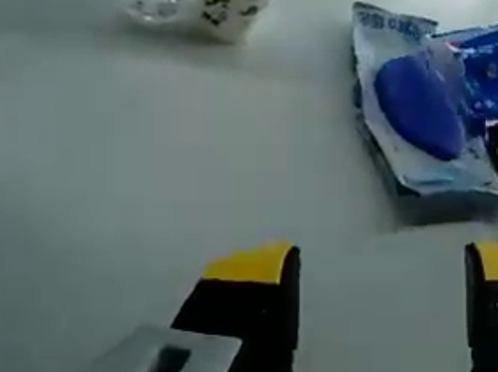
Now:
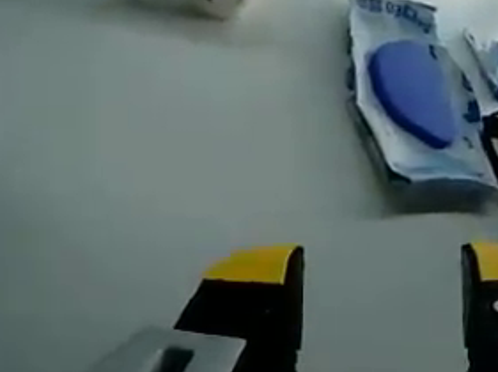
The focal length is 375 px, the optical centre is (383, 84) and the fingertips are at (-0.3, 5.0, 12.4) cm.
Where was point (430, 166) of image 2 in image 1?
[439, 179]
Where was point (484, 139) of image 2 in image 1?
[490, 149]
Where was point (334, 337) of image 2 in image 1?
[336, 345]
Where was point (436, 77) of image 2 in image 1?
[441, 90]
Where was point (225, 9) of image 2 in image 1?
[232, 34]
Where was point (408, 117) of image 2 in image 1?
[415, 132]
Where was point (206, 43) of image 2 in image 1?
[213, 66]
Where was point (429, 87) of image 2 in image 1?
[435, 101]
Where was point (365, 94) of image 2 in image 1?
[372, 111]
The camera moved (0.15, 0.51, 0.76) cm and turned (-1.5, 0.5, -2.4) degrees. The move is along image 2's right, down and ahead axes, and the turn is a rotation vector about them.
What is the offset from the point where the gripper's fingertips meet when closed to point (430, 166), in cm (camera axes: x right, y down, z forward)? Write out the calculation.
In image 1: (439, 179)
Lens distortion: small
Corrected for the turn = (439, 179) rotated by (1.5, -0.5, 2.4) degrees = (432, 171)
Parallax in y = 171 - 166 = 5 px, too small to triangulate
Estimated depth ~ 25.7 cm
Right of the camera = (x - centre x) * depth / focal length = (430 - 383) * 25.7 / 375 = 3.2 cm
Down from the camera = (y - centre y) * depth / focal length = (166 - 84) * 25.7 / 375 = 5.6 cm
Offset = (right, down, depth) - fingertips = (3.2, 5.6, 25.7) - (-0.3, 5.0, 12.4) = (3.5, 0.6, 13.3) cm
Would closing now pinch that exact spot? no
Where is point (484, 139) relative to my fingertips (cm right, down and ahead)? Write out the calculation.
In image 1: (490, 149)
Lens distortion: small
Corrected for the turn = (490, 149) rotated by (1.5, -0.5, 2.4) degrees = (483, 143)
Parallax in y = 143 - 139 = 4 px, too small to triangulate
Estimated depth ~ 30.4 cm
Right of the camera ~ 8.5 cm
Down from the camera ~ 4.6 cm
Offset = (right, down, depth) - fingertips = (8.5, 4.6, 30.4) - (-0.3, 5.0, 12.4) = (8.8, -0.4, 18.0) cm
Would closing now pinch that exact spot? no
